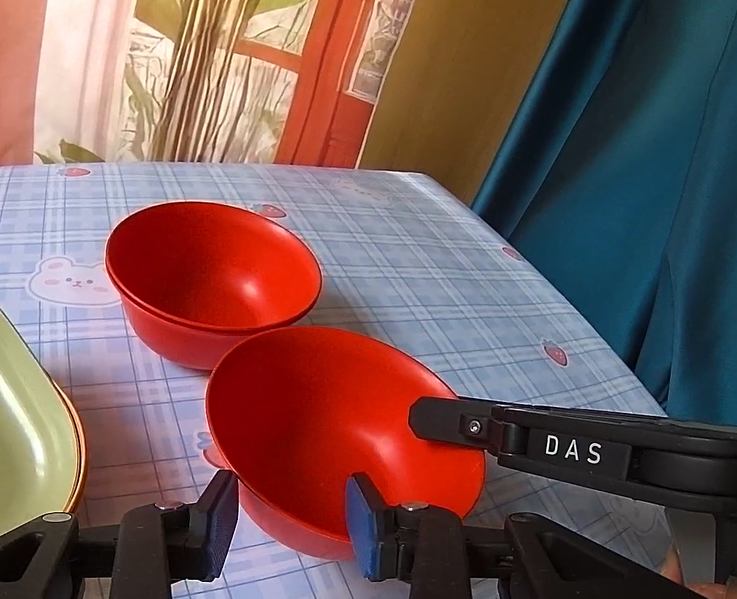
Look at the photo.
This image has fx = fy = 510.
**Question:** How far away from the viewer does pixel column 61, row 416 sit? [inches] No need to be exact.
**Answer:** Around 7 in.

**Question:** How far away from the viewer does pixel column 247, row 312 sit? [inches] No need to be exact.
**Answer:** Around 12 in.

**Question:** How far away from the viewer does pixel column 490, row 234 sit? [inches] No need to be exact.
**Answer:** Around 23 in.

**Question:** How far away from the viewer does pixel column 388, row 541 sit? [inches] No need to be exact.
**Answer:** Around 4 in.

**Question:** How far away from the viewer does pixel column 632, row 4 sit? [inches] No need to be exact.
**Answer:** Around 23 in.

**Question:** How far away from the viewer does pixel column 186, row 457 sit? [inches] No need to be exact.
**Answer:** Around 9 in.

